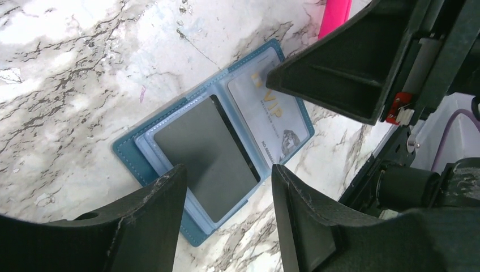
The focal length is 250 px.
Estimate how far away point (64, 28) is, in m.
0.134
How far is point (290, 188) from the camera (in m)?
0.102
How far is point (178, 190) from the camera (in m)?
0.124
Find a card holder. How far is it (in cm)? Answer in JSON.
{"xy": [137, 149], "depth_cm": 16.1}
